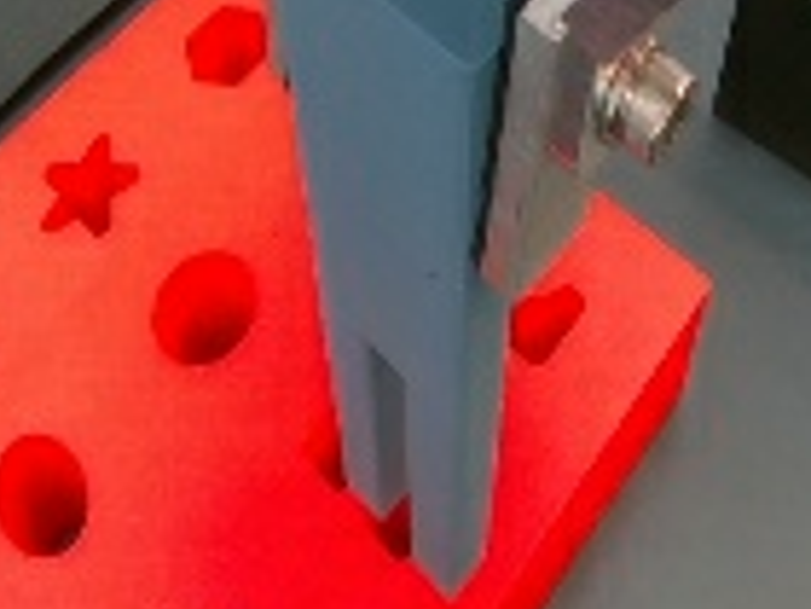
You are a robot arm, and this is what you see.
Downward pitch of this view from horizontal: 54 deg
